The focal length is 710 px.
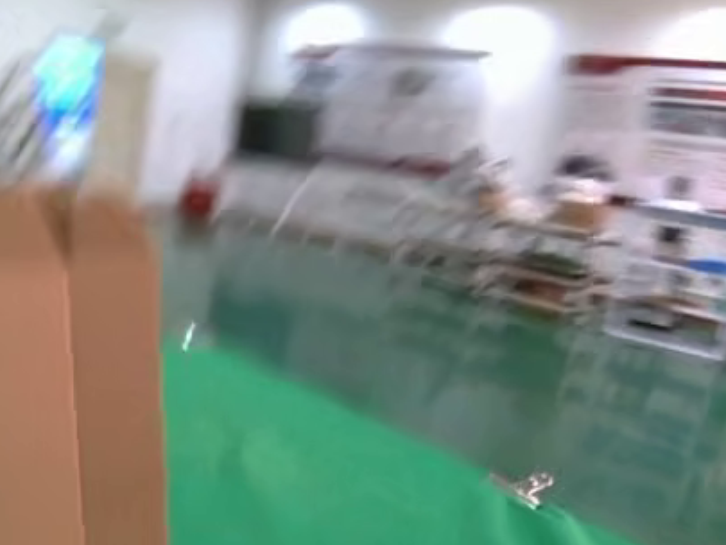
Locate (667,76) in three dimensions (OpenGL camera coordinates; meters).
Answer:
(2.248, 1.442, -5.265)

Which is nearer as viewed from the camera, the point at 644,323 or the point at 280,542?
the point at 280,542

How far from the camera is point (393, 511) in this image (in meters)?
0.656

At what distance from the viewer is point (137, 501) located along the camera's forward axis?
42.7 cm

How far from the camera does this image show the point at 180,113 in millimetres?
5867

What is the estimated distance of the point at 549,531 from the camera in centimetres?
67.5

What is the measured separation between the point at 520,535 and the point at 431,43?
576.9cm

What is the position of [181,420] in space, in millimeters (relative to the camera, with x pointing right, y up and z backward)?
(-198, -162, -759)

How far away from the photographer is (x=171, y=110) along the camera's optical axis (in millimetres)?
5816

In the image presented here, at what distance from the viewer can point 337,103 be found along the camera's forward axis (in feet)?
20.718

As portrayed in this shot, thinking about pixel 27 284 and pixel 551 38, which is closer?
pixel 27 284

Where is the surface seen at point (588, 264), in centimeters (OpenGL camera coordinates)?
(165.5, 5.4, -515.7)

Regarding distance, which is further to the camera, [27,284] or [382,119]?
[382,119]

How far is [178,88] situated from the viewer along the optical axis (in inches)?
229.83

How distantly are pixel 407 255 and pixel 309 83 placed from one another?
1.876 metres

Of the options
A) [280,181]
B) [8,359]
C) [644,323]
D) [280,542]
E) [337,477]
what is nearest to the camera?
[8,359]

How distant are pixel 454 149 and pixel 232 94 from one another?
6.492 ft

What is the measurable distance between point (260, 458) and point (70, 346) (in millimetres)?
349

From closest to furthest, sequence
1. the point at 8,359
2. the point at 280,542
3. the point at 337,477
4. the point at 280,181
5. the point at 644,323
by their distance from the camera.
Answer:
the point at 8,359, the point at 280,542, the point at 337,477, the point at 644,323, the point at 280,181

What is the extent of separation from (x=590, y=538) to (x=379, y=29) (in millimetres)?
5991

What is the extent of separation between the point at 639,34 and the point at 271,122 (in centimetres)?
299.9

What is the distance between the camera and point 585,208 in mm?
5179

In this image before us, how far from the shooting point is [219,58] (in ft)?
19.939
